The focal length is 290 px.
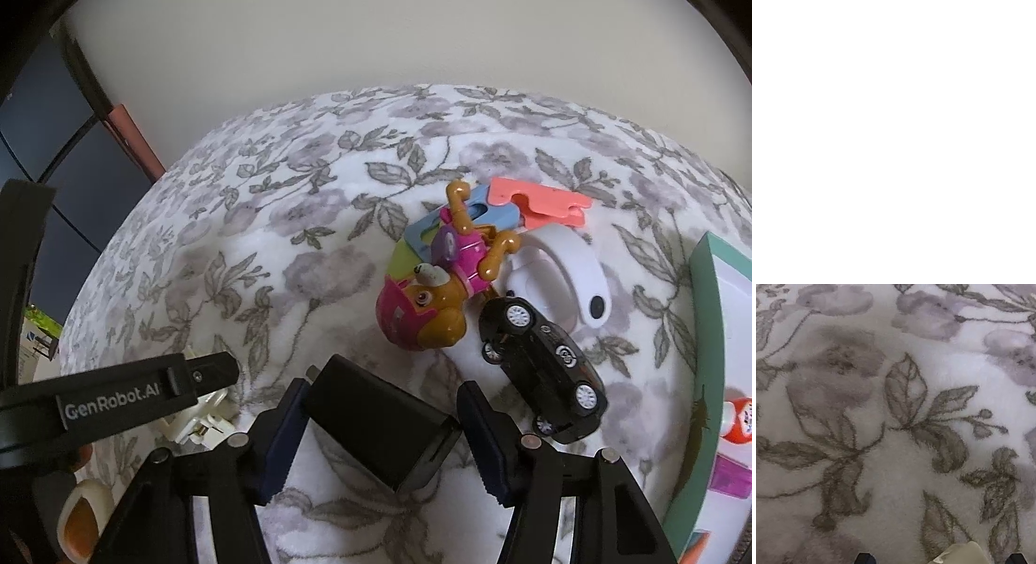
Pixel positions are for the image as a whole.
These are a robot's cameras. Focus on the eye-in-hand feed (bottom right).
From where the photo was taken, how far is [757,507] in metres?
0.14

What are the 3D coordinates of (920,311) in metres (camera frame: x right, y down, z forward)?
(0.015, -0.085, 0.202)

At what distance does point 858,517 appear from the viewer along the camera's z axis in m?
0.14

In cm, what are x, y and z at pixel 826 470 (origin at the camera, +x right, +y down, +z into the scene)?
(-3.7, 2.3, 14.7)

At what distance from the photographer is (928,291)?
21.4cm

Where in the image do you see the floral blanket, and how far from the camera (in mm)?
[893,354], 182 mm

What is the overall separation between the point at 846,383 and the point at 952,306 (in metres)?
0.10

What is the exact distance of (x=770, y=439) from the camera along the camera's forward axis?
156mm

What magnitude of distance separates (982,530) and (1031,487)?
1.49 inches

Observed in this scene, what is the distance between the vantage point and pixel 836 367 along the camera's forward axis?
17.8cm

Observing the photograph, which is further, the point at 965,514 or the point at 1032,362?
the point at 1032,362

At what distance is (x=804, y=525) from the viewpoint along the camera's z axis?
5.27 inches

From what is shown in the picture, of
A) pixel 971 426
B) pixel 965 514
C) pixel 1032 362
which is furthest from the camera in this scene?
pixel 1032 362

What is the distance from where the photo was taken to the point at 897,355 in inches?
7.12

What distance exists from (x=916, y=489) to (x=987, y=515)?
39mm

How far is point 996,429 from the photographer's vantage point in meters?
0.16

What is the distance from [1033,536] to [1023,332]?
0.15 meters
